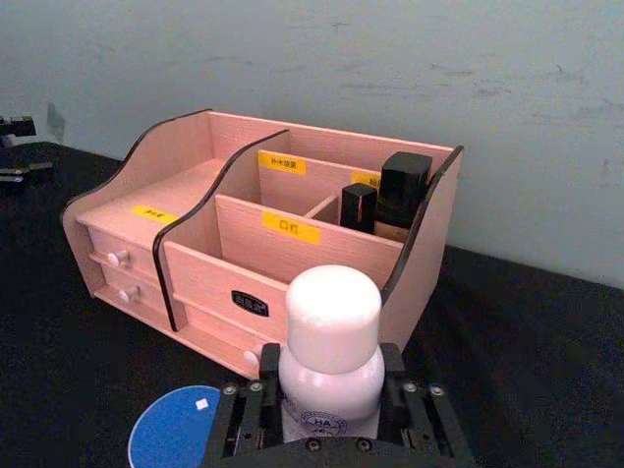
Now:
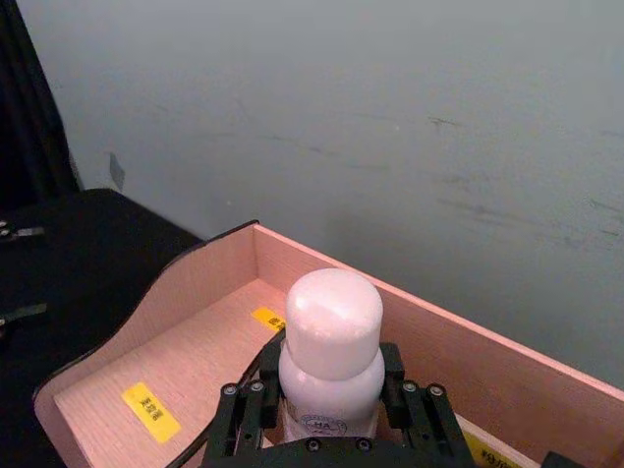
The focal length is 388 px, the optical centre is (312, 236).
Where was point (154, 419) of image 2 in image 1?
[158, 216]
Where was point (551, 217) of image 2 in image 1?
[411, 82]
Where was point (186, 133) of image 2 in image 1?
[132, 68]
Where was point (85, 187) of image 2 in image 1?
[14, 143]
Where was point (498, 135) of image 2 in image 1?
[374, 28]
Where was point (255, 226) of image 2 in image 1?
[209, 112]
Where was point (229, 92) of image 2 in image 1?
[174, 24]
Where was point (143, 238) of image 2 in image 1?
[96, 171]
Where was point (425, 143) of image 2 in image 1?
[330, 42]
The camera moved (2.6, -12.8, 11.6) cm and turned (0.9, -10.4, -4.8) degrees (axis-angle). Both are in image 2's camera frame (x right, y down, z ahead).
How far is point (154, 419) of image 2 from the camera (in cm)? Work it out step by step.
Same point in image 1: (158, 216)
Lens distortion: small
With the camera's turn undone = (158, 216) rotated by (-0.9, 10.4, 4.8) degrees = (237, 214)
Shift in y = 214 - 419 = -205 px
Pixels from centre = 214 - 236 = -22 px
Depth = (focal length * move down - pixels from centre * move ahead) / shift = (388 * (-12.8) - (-22) * 11.6) / (-205) = (-4966.4 - (-255.2)) / (-205) = -4711.2 / (-205) = 23.0 cm
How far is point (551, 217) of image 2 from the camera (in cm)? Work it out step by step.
Same point in image 1: (411, 82)
Lens distortion: small
With the camera's turn undone = (411, 82) rotated by (-0.9, 10.4, 4.8) degrees = (503, 91)
Shift in y = 91 - 217 = -126 px
Pixels from centre = 91 - 236 = -145 px
Depth = (focal length * move down - pixels from centre * move ahead) / shift = (388 * (-12.8) - (-145) * 11.6) / (-126) = (-4966.4 - (-1682)) / (-126) = -3284.4 / (-126) = 26.1 cm
